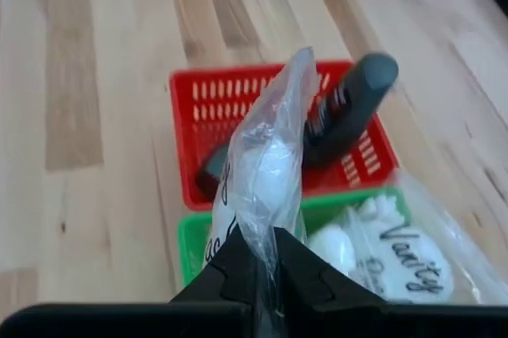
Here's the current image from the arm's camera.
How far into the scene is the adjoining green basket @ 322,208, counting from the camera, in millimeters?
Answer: around 215 mm
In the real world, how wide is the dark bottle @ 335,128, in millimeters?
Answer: around 33 mm
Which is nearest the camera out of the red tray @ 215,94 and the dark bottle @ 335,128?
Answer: the dark bottle
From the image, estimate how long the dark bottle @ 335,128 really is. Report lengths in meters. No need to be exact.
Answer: around 0.10 m
